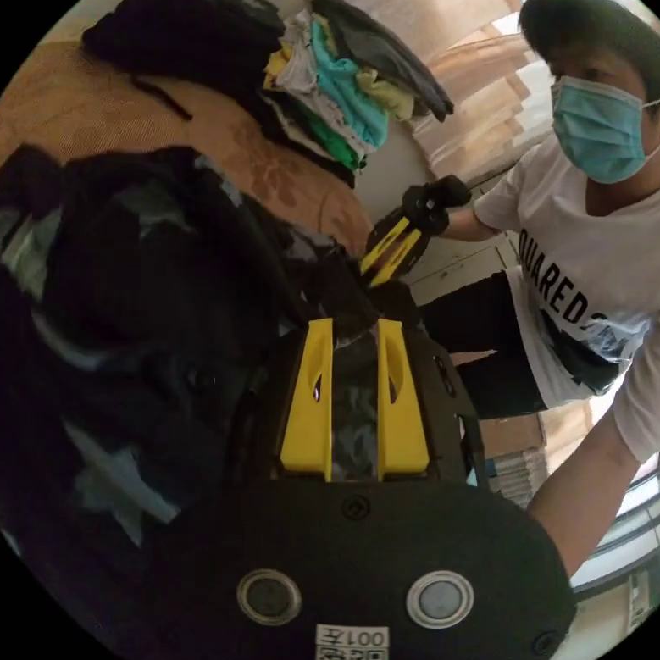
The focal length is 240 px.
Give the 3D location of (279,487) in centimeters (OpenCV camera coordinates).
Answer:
(-1.4, 3.9, 5.2)

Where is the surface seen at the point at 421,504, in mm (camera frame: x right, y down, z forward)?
(20, 42, 45)

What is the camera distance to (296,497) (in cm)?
5.0

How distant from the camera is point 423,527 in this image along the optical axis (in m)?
0.040

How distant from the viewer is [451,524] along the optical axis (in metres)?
0.040

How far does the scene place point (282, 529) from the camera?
4.4 cm

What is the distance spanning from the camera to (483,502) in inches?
1.66

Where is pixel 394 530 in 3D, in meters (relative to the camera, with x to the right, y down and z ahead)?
(0.013, 0.045, 0.041)

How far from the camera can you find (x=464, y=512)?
4.2 centimetres

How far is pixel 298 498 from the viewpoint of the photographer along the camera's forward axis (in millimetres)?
50

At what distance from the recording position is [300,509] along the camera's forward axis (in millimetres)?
48

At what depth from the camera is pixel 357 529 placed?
43 mm
